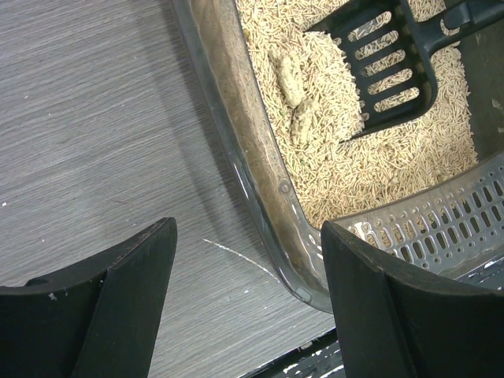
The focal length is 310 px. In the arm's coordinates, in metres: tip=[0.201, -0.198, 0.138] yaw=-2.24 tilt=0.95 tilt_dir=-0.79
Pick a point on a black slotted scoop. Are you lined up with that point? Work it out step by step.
Black slotted scoop: at (406, 39)
Spot straight below the gripper: (225, 217)
Error right in the image: about 0.123 m
Error up in the image: about 0.132 m
Image right, in the arm's axes = (cos(yaw), sin(yaw)) = (cos(-2.24), sin(-2.24)) = (-0.620, -0.784)
Image up, in the arm's axes = (-sin(yaw), cos(yaw)) = (0.784, -0.620)
Move = error right * image right + error up * image up = 0.123 * (-0.620, -0.784) + 0.132 * (0.784, -0.620) = (0.027, -0.178) m
Target = tip + move = (0.201, -0.198) + (0.027, -0.178) = (0.228, -0.376) m
Distance to move = sqrt(0.027^2 + (-0.178)^2) = 0.180 m
Lined up (within 0.02 m)? 0.180 >= 0.02, so no
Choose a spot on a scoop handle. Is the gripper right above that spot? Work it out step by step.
Scoop handle: at (471, 16)
Spot straight below the gripper: (225, 217)
Error right in the image: about 0.154 m
Error up in the image: about 0.139 m
Image right, in the arm's axes = (cos(yaw), sin(yaw)) = (cos(-2.24), sin(-2.24)) = (-0.620, -0.784)
Image up, in the arm's axes = (-sin(yaw), cos(yaw)) = (0.784, -0.620)
Move = error right * image right + error up * image up = 0.154 * (-0.620, -0.784) + 0.139 * (0.784, -0.620) = (0.013, -0.207) m
Target = tip + move = (0.201, -0.198) + (0.013, -0.207) = (0.214, -0.405) m
Distance to move = sqrt(0.013^2 + (-0.207)^2) = 0.207 m
Lined up (within 0.02 m)? 0.207 >= 0.02, so no
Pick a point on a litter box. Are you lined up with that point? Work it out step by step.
Litter box: at (459, 212)
Spot straight below the gripper: (225, 217)
Error right in the image: about 0.166 m
Error up in the image: about 0.006 m
Image right, in the arm's axes = (cos(yaw), sin(yaw)) = (cos(-2.24), sin(-2.24)) = (-0.620, -0.784)
Image up, in the arm's axes = (-sin(yaw), cos(yaw)) = (0.784, -0.620)
Move = error right * image right + error up * image up = 0.166 * (-0.620, -0.784) + 0.006 * (0.784, -0.620) = (-0.098, -0.134) m
Target = tip + move = (0.201, -0.198) + (-0.098, -0.134) = (0.103, -0.332) m
Distance to move = sqrt((-0.098)^2 + (-0.134)^2) = 0.166 m
Lined up (within 0.02 m)? 0.166 >= 0.02, so no
